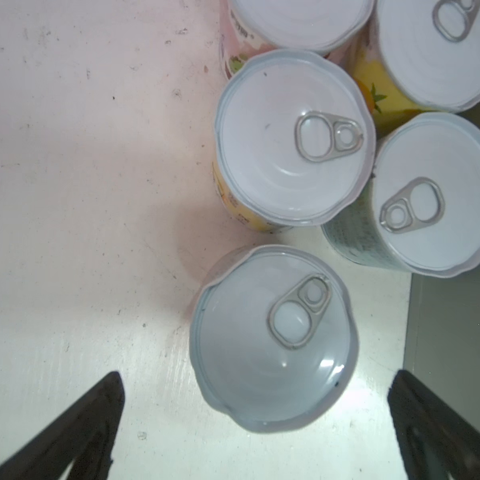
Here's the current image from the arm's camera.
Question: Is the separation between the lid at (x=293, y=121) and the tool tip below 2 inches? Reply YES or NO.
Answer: NO.

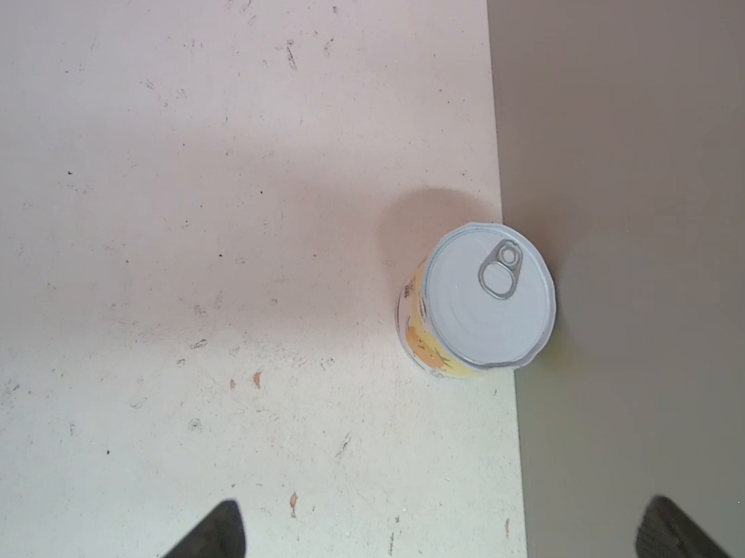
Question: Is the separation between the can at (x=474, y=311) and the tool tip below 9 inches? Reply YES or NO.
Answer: YES.

